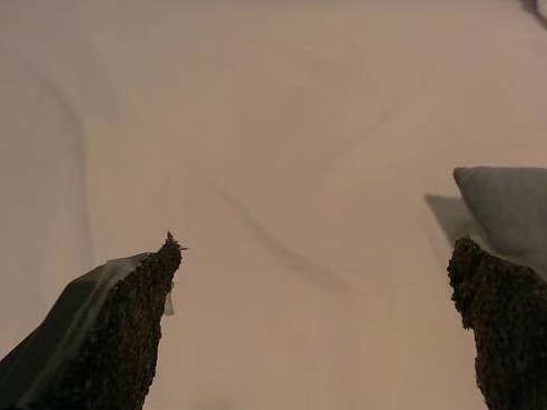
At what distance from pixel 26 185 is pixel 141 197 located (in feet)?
0.411

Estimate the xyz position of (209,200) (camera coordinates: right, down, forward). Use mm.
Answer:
(-66, -4, 464)

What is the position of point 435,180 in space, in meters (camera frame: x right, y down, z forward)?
(0.179, -0.027, 0.502)

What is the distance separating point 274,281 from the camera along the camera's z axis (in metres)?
0.399

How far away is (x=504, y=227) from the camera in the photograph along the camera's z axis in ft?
1.276

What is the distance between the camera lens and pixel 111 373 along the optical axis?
0.227 feet

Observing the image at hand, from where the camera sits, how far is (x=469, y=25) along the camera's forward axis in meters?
0.793

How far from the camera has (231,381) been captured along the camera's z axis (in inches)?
13.14

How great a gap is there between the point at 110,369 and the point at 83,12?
0.846m

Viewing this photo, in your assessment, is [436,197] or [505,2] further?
[505,2]

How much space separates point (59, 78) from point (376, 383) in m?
0.550

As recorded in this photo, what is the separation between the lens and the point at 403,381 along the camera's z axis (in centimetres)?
34.3

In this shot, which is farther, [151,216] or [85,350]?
[151,216]

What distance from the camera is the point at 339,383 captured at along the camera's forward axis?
0.338 m

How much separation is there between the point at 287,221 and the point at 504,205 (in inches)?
7.75

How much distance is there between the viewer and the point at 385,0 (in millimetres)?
841

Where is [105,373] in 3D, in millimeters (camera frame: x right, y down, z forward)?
(-26, 26, 67)

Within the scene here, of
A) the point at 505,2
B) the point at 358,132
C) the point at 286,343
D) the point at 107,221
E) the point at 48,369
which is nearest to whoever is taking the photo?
the point at 48,369

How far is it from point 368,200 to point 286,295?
5.87 inches

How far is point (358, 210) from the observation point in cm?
46.5

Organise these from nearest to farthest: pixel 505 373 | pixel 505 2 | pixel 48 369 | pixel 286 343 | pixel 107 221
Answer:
pixel 48 369 → pixel 505 373 → pixel 286 343 → pixel 107 221 → pixel 505 2

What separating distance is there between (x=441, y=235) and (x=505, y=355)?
387 millimetres

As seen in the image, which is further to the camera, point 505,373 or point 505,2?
point 505,2
